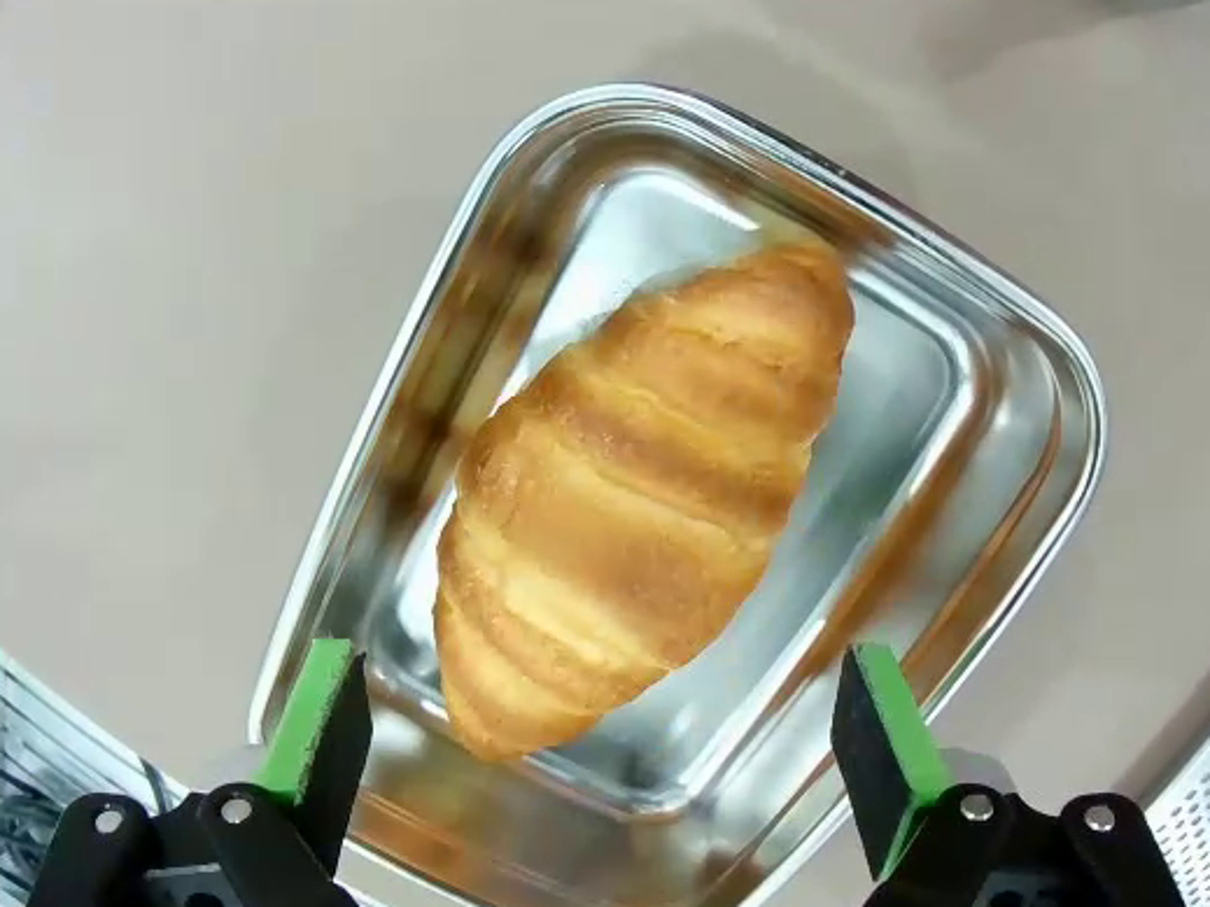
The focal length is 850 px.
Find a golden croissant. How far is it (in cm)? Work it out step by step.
Position in the image: (635, 483)
Edge pixels: (535, 376), (742, 601)
Size in the image = sqrt((742 - 535)**2 + (601 - 376)**2) = 306 px
Actual size ~ 6.5 cm
Distance = focal length * actual size / size in the image = 850 * 6.5 / 306 = 18.1 cm
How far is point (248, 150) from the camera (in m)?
0.198
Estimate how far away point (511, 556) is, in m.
0.170
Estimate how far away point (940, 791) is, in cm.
9.3
